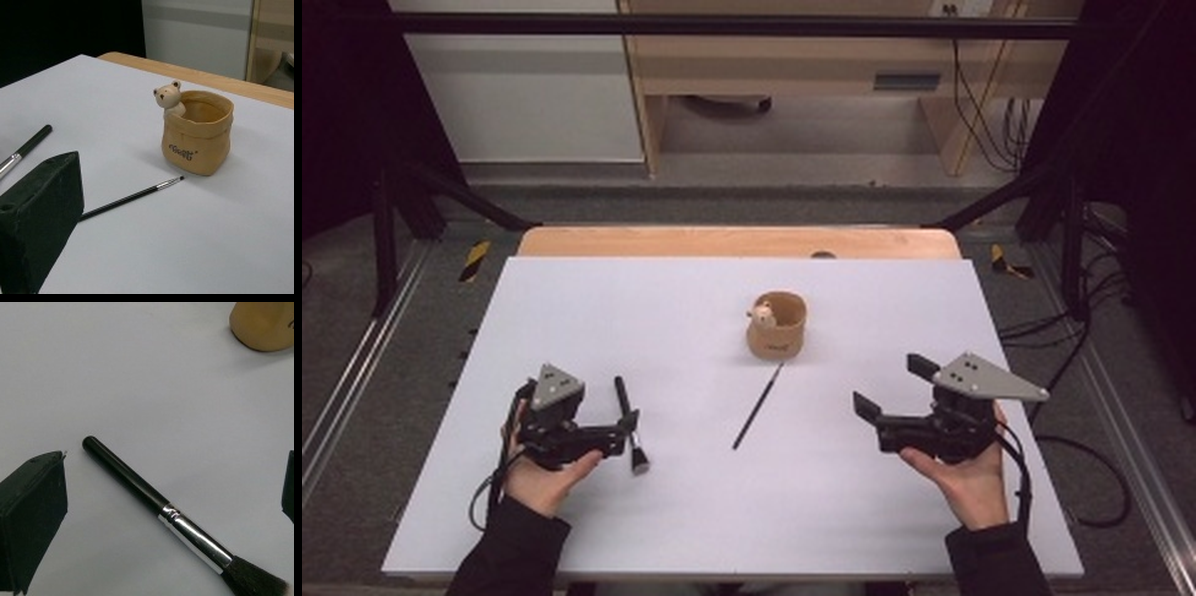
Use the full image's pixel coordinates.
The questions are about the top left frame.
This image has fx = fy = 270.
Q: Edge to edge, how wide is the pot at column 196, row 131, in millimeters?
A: I'd estimate 74 millimeters.
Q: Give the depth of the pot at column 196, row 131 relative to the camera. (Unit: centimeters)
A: Looks like 27.6 centimeters.
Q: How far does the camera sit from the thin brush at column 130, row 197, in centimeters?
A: Close to 29.4 centimeters.
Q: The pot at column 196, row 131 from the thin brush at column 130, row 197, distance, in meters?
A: I get 0.103 meters.
